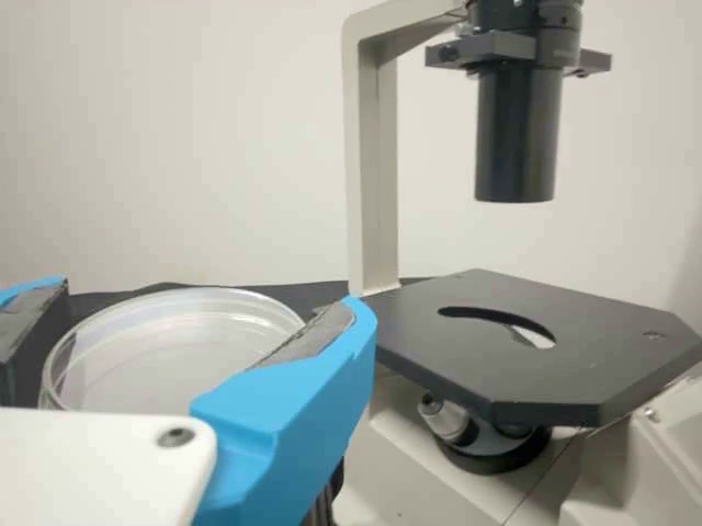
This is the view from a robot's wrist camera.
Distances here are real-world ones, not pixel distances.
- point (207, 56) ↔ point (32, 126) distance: 42.5 centimetres
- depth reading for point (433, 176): 107.5 centimetres
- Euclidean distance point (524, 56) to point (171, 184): 101.7 centimetres
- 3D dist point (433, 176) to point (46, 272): 94.9 centimetres
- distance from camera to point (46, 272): 116.5 centimetres
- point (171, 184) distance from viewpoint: 111.8 centimetres
